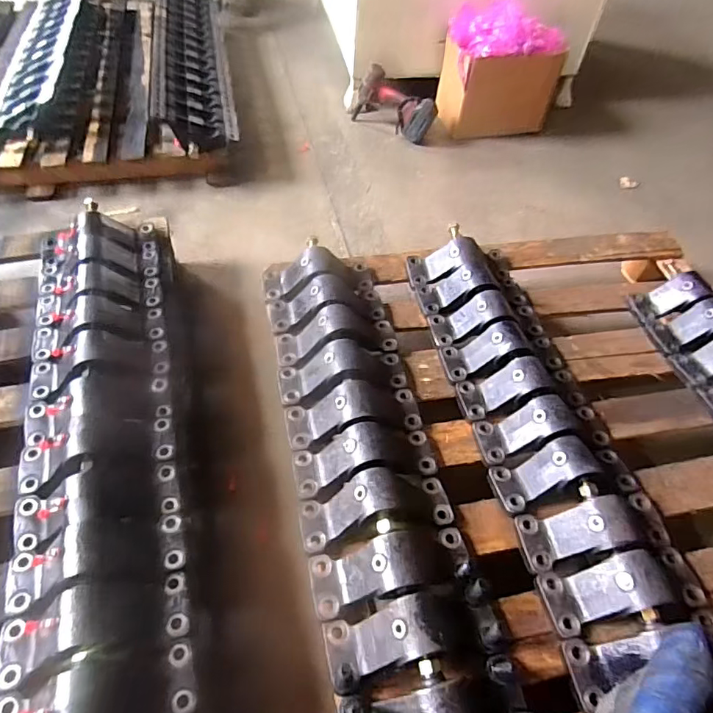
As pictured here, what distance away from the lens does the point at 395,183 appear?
1549mm

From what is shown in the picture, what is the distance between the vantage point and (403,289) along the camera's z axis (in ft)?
3.991

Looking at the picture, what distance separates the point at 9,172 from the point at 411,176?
113.9 centimetres

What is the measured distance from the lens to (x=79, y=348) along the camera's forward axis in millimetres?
832

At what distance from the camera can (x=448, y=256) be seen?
104.4cm

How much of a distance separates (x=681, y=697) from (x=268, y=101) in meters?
1.944

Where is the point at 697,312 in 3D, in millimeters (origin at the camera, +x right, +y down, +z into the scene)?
(686, -88, 1003)

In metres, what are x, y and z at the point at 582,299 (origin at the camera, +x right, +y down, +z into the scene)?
(0.493, -0.124, 1.089)

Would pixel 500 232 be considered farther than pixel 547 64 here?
No

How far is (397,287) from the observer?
4.004ft

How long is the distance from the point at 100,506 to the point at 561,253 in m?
1.065

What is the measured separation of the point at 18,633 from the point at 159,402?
0.355 metres

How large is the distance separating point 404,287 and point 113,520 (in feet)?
2.600

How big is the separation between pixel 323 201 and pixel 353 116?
19.51 inches

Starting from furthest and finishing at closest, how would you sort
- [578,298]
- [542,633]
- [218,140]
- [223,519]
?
[218,140] → [578,298] → [223,519] → [542,633]

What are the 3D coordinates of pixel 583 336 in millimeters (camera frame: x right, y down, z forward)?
(473, -42, 1037)

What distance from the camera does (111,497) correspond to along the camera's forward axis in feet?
2.303

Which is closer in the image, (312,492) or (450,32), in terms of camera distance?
(312,492)

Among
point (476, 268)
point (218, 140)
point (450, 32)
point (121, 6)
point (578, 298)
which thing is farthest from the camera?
point (121, 6)

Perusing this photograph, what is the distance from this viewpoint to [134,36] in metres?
1.886

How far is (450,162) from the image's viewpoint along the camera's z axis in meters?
1.626

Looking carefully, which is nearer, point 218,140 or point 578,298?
point 578,298

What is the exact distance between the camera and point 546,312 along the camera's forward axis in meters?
1.078
